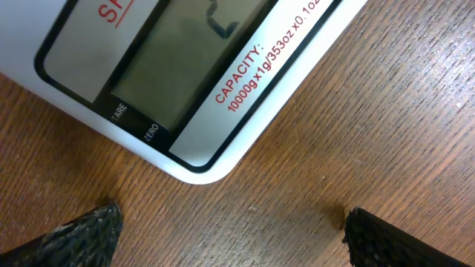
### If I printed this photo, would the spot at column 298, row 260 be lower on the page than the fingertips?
yes

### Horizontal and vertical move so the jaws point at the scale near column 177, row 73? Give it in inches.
0.6 in to the left; 2.3 in up

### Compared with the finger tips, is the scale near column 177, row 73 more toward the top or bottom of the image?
top

